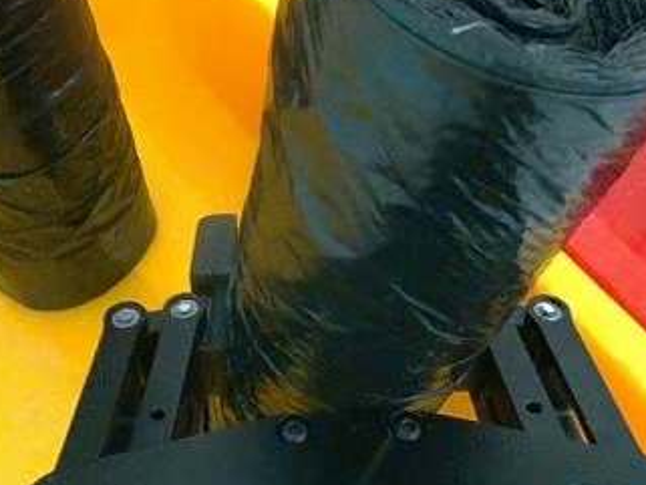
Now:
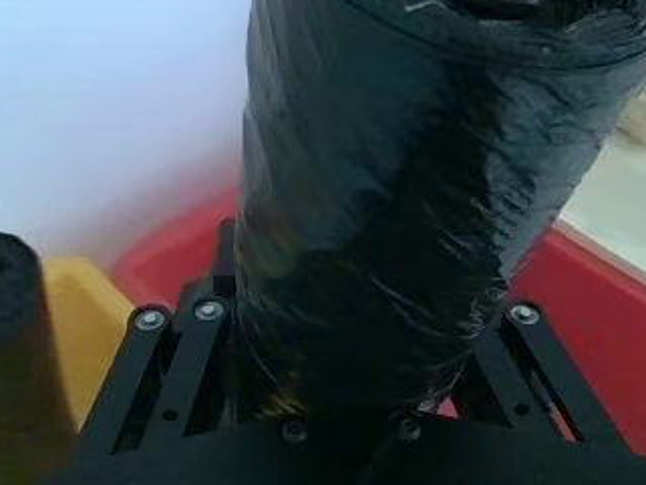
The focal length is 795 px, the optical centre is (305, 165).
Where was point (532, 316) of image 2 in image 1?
on the gripper
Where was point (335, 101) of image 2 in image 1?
on the gripper
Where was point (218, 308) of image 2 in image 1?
on the gripper
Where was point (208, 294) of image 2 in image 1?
on the gripper
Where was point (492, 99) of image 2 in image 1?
on the gripper
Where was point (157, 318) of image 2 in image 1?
on the gripper
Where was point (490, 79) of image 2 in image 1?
on the gripper
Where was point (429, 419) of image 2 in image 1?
on the gripper
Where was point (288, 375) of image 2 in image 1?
on the gripper
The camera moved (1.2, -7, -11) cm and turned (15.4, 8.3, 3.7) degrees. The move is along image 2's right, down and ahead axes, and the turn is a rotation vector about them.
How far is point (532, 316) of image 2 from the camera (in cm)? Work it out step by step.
In image 1: it moves with the camera, so can't triangulate
Depth by eye ~ 14.7 cm
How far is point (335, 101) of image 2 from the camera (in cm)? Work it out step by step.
In image 1: it moves with the camera, so can't triangulate
Depth by eye ~ 8.6 cm
